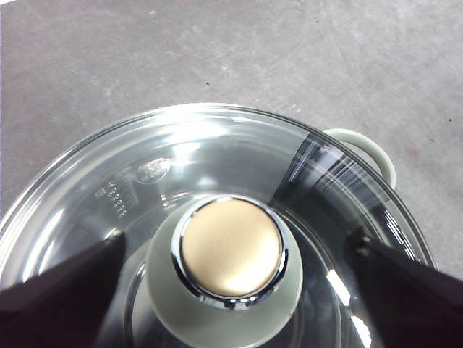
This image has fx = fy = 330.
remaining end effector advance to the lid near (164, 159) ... 10.5 cm
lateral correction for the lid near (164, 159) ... 5.1 cm left
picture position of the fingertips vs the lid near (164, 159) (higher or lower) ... lower
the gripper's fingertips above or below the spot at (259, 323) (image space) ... above
